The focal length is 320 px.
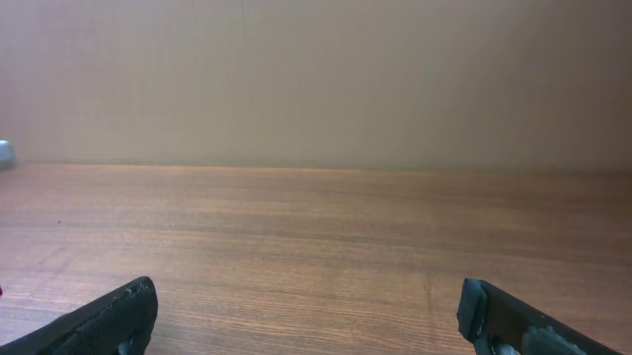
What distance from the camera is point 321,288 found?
351 millimetres

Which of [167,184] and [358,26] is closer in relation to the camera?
[358,26]

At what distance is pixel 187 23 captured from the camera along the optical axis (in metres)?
0.576

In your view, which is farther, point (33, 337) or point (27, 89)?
point (27, 89)

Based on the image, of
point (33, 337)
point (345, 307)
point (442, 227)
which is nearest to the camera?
point (33, 337)

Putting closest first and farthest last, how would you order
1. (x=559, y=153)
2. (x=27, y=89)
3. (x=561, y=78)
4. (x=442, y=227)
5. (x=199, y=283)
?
(x=199, y=283)
(x=442, y=227)
(x=561, y=78)
(x=559, y=153)
(x=27, y=89)

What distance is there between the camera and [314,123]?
0.624m

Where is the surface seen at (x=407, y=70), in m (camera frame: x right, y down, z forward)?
(0.165, -0.186, 0.558)

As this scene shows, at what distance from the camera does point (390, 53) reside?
0.550 meters

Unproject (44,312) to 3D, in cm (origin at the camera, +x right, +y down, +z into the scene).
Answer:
(-28.3, 14.3, 33.6)

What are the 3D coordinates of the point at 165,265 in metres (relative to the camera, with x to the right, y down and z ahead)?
(-0.183, 0.110, 0.395)

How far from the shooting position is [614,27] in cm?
48.8

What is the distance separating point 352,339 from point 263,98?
462mm

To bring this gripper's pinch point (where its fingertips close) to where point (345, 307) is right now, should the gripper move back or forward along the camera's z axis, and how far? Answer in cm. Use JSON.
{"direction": "forward", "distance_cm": 23.0}

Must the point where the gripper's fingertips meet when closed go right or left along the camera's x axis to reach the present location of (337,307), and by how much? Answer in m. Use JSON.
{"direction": "right", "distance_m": 0.025}

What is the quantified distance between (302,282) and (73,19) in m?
0.654

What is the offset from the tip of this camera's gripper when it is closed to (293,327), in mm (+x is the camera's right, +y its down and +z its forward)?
(-18, 110, 211)

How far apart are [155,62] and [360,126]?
1.364ft

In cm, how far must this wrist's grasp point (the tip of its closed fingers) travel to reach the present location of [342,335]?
23.2

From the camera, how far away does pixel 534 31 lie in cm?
50.5

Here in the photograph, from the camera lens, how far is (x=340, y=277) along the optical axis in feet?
1.194

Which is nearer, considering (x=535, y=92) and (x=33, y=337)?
(x=33, y=337)

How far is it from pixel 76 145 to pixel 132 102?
0.645 ft

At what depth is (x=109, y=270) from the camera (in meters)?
0.392

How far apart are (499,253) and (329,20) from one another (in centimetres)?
43.9

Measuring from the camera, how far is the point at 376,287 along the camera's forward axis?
349mm

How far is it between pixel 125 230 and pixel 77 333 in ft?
1.542
